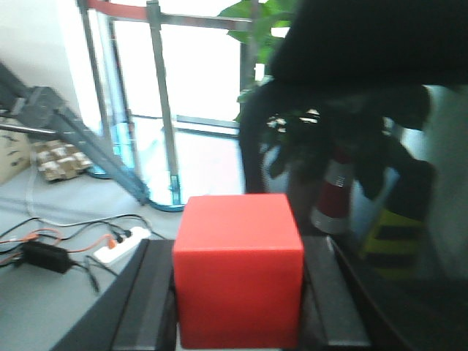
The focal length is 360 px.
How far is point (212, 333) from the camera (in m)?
0.103
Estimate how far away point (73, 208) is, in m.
1.506
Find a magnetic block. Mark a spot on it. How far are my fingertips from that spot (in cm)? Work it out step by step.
Where the fingertips would meet: at (234, 252), depth ≈ 12.0 cm
Magnetic block: at (238, 271), depth ≈ 9.5 cm
Ahead = object depth − fingertip depth = 9.5 − 12.0 = -2.5 cm
Right of the fingertips ≈ 0.1 cm
Down from the fingertips ≈ -0.1 cm
Distance = √(ahead² + right² + down²) = √((-2.5)² + 0.1² + (-0.1)²) = 2.5 cm
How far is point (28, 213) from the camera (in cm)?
153.9
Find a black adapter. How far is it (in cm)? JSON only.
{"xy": [46, 257], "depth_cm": 129.4}
